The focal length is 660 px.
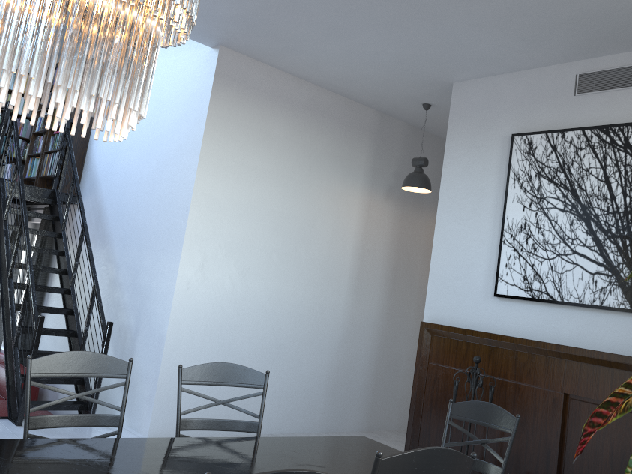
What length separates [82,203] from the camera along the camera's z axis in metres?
6.70

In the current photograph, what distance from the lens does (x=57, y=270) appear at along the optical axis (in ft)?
21.6

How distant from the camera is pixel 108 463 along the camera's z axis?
2.17 meters

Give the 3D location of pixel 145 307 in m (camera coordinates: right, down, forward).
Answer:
(-1.47, 0.61, 5.87)

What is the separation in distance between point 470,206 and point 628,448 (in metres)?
2.10

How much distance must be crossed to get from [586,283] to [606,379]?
2.10 ft

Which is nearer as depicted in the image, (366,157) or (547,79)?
(547,79)

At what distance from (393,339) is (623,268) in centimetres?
327

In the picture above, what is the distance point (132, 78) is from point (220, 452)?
4.50 feet

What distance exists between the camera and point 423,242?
24.6ft

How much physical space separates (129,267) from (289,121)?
201 centimetres

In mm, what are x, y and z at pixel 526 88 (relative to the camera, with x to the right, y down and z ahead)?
(1670, -1172, 5145)

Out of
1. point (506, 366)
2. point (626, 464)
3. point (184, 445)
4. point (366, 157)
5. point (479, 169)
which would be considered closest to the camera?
point (184, 445)

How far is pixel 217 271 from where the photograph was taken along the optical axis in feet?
19.0

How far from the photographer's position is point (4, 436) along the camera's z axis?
4903 millimetres

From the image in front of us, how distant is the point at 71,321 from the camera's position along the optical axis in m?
6.32

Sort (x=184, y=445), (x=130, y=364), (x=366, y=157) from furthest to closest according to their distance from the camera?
1. (x=366, y=157)
2. (x=130, y=364)
3. (x=184, y=445)

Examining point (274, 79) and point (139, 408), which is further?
point (274, 79)

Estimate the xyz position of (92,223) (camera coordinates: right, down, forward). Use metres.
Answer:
(-2.36, -0.15, 7.14)

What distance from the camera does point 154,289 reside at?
5.82m

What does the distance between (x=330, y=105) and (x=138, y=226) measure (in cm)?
219

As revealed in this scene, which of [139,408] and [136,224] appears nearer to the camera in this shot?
[139,408]

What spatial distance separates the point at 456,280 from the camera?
5.37m
